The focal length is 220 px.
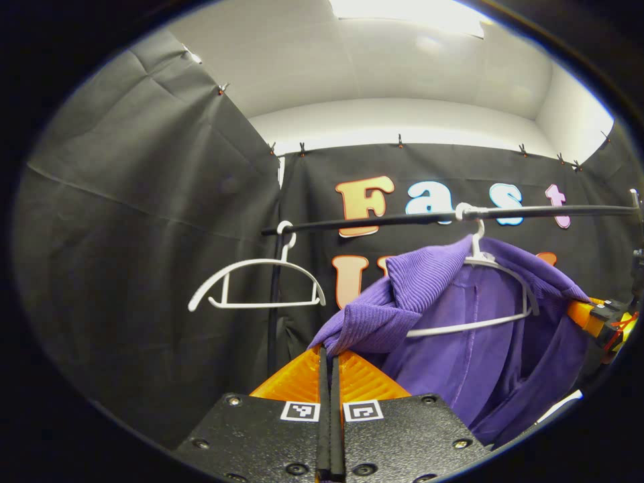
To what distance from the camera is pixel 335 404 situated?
66 mm

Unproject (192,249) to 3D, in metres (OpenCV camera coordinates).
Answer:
(-0.360, 0.023, 0.520)

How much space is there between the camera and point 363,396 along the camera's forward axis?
7.2 centimetres

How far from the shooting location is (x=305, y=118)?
205.2 centimetres

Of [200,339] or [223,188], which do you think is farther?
[223,188]

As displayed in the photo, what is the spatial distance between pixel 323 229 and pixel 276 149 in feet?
3.197

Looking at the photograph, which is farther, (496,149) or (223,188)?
(496,149)

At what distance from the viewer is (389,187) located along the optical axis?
2.972 ft

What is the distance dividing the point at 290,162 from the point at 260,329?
95.6 centimetres

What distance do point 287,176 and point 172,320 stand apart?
0.920 metres

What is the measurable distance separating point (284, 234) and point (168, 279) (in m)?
0.332

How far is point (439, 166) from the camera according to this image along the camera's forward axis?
0.867 m

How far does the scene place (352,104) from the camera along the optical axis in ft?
6.607

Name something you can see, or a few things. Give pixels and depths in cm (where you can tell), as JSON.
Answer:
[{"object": "black rail", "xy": [438, 217], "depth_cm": 29.4}, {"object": "black cloth wall", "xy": [144, 267]}, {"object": "white ceiling", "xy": [371, 60]}, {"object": "empty white hanger", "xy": [257, 285]}]

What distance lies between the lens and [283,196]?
104.7 centimetres

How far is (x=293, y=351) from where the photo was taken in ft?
2.938

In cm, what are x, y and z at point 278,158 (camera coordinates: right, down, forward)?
(-24.5, -51.7, 108.4)

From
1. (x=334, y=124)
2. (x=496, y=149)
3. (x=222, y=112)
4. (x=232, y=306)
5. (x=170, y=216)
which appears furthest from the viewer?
(x=334, y=124)
